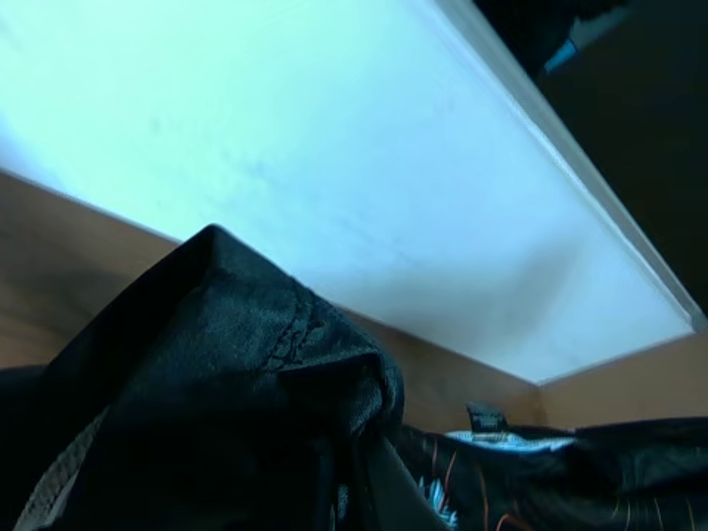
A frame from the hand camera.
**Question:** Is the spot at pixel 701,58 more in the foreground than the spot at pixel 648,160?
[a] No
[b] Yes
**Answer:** [b] Yes

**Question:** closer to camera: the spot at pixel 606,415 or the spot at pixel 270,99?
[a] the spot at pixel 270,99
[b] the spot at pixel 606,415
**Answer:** [a] the spot at pixel 270,99

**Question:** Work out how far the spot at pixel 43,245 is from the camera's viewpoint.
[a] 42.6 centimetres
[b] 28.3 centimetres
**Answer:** [a] 42.6 centimetres

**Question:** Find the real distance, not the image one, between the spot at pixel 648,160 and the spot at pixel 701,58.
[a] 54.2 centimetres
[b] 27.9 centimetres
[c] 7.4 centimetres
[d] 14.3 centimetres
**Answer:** [d] 14.3 centimetres

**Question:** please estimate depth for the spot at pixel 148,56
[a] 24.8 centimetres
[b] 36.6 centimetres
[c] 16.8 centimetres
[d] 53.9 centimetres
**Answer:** [b] 36.6 centimetres

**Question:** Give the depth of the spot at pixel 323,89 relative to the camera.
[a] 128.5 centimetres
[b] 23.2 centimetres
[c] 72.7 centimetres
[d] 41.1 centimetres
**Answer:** [d] 41.1 centimetres

